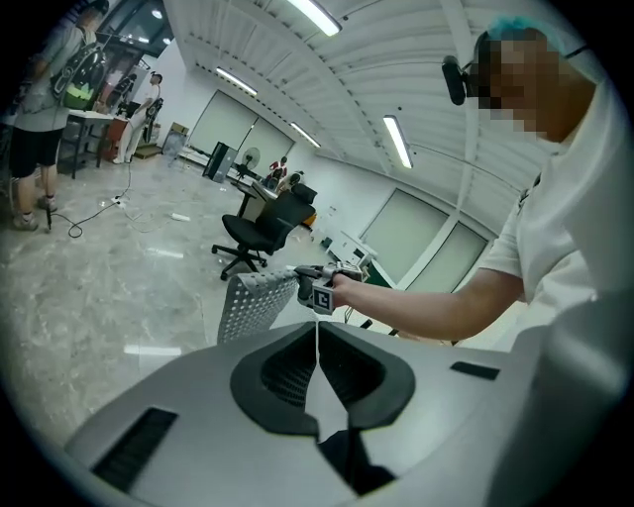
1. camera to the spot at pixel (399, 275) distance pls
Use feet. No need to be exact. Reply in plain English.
Somewhere near 10 ft.
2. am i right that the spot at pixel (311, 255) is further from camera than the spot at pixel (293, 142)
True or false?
False
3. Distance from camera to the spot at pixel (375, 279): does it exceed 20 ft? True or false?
False
